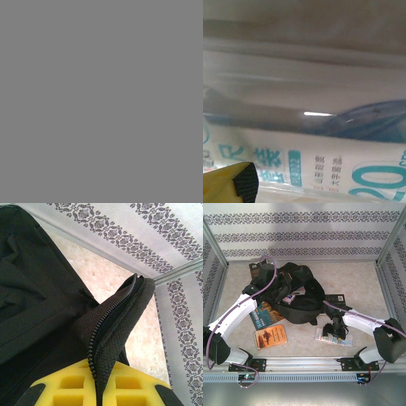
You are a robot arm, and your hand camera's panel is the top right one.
The lateral and vertical move bringing the gripper in line with the packet at pixel (325, 163) is five millimetres left and four millimetres up.
